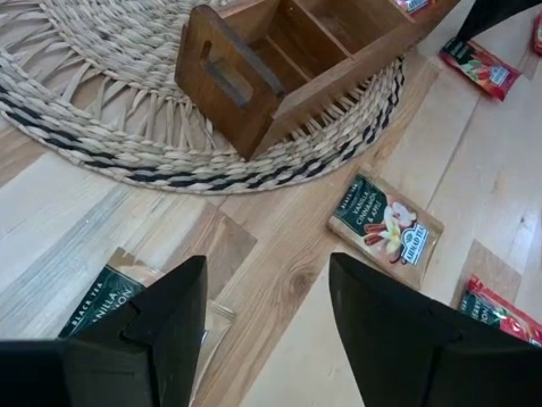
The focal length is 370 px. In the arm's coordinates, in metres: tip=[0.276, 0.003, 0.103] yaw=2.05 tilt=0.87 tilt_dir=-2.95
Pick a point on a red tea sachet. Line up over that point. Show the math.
Red tea sachet: pixel (466, 56)
Going straight down, the gripper lands at: (194, 328)
Gap right in the image ~ 0.248 m
Gap up in the image ~ 0.263 m
Image right, in the arm's axes = (cos(yaw), sin(yaw)) = (cos(2.05), sin(2.05)) = (-0.461, 0.887)
Image up, in the arm's axes = (-sin(yaw), cos(yaw)) = (-0.887, -0.461)
Move = gap right * image right + gap up * image up = 0.248 * (-0.461, 0.887) + 0.263 * (-0.887, -0.461) = (-0.348, 0.099) m
Goal = tip + move = (0.276, 0.003) + (-0.348, 0.099) = (-0.072, 0.102) m
Length of the move = sqrt((-0.348)**2 + 0.099**2) = 0.362 m
Lined up before moving (within 0.02 m)? 0.362 >= 0.02, so no
